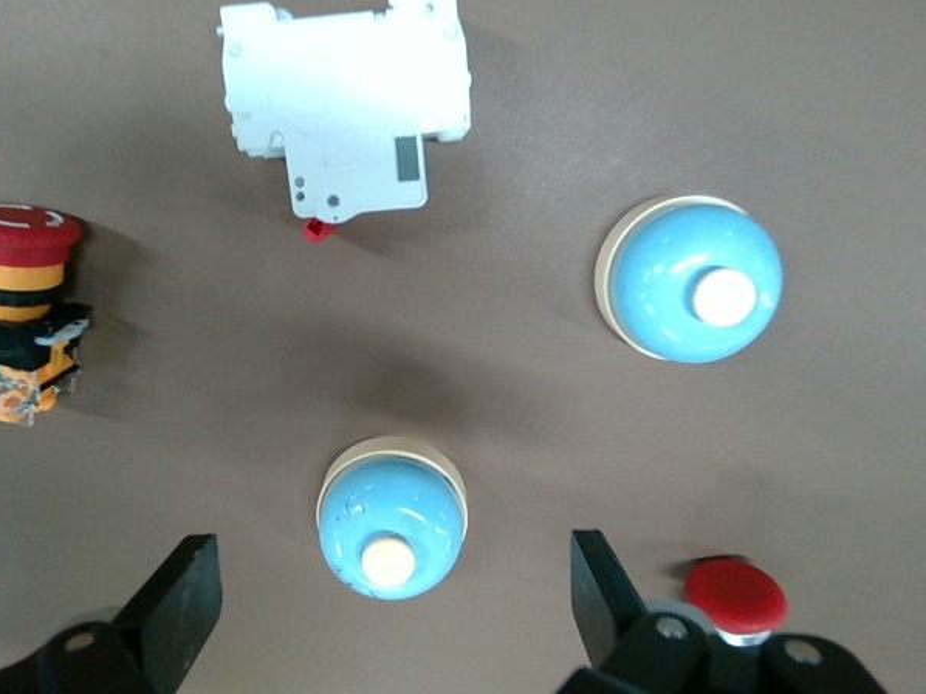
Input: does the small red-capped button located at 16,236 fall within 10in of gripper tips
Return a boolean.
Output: True
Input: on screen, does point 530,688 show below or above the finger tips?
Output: Below
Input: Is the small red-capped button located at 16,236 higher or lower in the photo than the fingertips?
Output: Higher
